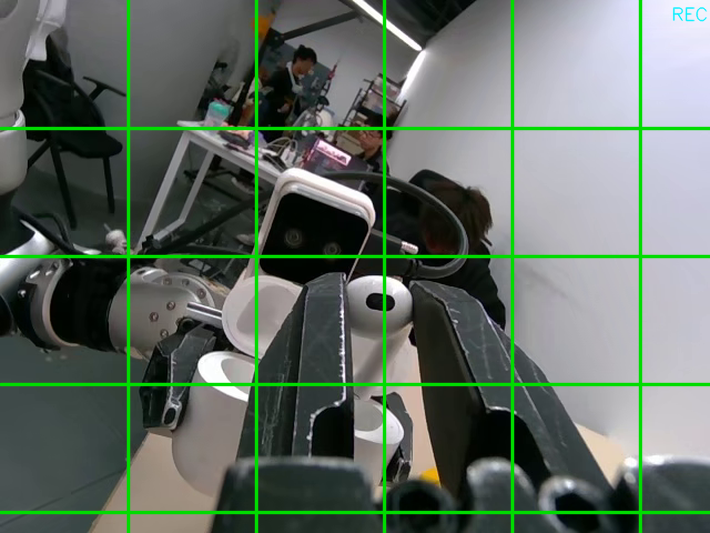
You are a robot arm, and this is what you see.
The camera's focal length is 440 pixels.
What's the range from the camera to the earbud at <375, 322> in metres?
The depth is 0.10 m.
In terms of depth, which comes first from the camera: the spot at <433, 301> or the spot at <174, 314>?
It's the spot at <433, 301>.
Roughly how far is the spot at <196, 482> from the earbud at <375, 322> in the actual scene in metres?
Just about 0.06 m.
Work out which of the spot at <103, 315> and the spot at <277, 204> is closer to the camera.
The spot at <277, 204> is nearer.
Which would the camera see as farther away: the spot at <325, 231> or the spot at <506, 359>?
The spot at <325, 231> is more distant.
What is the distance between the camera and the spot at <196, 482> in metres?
Somewhere near 0.11 m.
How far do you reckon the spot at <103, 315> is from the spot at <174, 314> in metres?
About 0.05 m apart.
